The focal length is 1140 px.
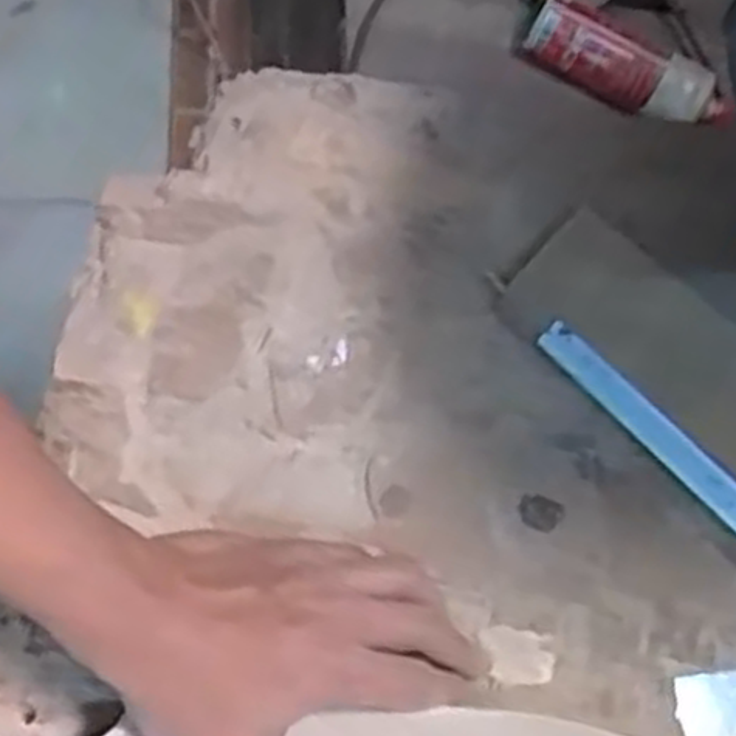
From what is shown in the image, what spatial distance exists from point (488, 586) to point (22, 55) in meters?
1.196

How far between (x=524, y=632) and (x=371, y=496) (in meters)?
0.099

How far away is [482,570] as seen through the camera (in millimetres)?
564

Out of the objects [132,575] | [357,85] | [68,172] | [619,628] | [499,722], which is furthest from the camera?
[68,172]

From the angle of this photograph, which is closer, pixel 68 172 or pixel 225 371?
pixel 225 371

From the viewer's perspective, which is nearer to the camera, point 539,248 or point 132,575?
point 132,575

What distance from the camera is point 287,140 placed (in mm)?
637

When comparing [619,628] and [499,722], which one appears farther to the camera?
[619,628]

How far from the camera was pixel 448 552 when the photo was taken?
56.6 cm

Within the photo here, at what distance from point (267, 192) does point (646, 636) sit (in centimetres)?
30.3

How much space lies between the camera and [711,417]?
0.576 m

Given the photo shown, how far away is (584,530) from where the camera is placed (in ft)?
1.880

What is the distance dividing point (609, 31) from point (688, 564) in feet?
2.247

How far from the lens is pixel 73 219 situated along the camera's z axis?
1.462 metres

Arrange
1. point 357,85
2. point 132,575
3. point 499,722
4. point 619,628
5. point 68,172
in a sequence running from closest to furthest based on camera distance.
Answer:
point 132,575 < point 499,722 < point 619,628 < point 357,85 < point 68,172

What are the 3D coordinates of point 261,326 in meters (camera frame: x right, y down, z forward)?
(-0.057, -0.022, 0.606)

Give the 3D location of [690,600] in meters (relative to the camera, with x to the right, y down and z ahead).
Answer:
(0.158, 0.113, 0.566)

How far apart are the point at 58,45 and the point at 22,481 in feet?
4.072

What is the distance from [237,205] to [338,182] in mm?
60

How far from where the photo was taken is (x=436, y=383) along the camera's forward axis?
60.3 cm

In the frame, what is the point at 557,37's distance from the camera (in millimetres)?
1101

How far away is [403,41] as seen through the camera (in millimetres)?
1127

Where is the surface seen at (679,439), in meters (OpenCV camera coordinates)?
(0.152, 0.035, 0.561)
